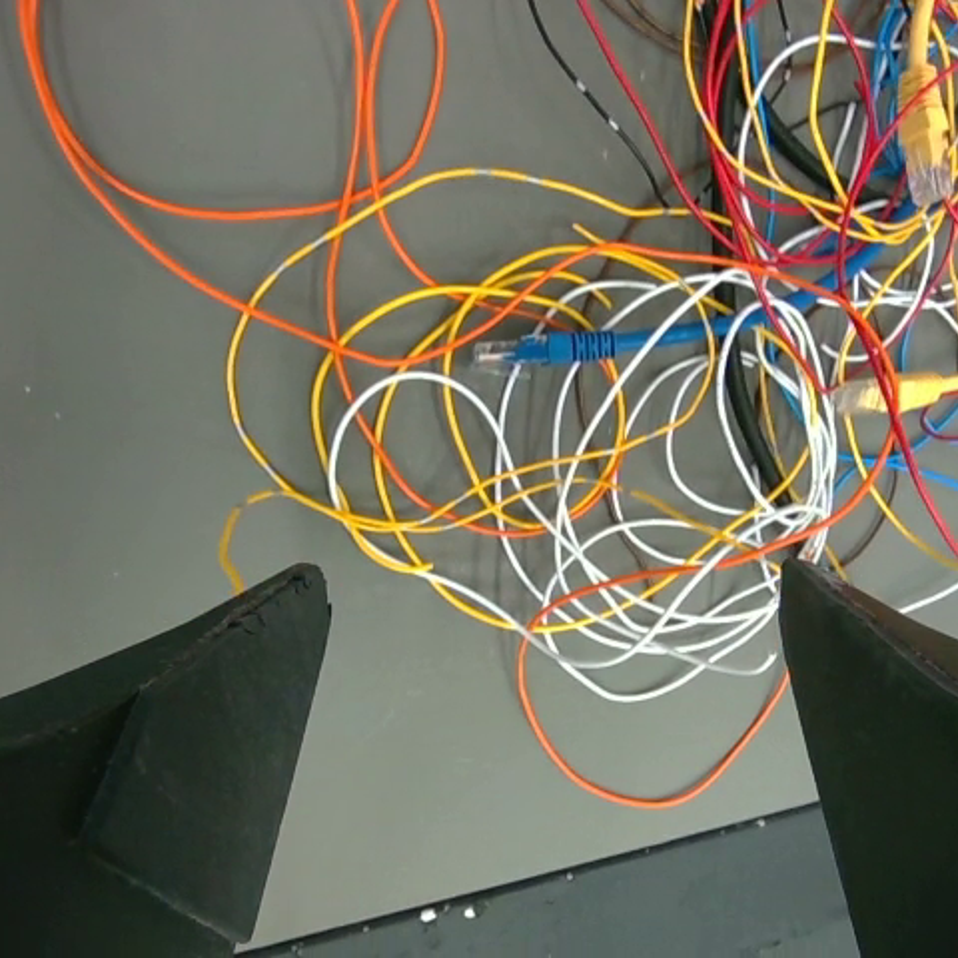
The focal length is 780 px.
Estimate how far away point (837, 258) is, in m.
0.253
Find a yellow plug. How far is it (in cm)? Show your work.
Pixel: (923, 130)
Endpoints: (917, 63), (931, 204)
Apparent size = √((931 − 917)² + (204 − 63)²) = 142 px
True size ≈ 4.6 cm
Distance = focal length × true size ÷ apparent size = 780 × 4.6 ÷ 142 = 25.3 cm
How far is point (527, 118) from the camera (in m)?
0.230
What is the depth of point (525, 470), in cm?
23.3
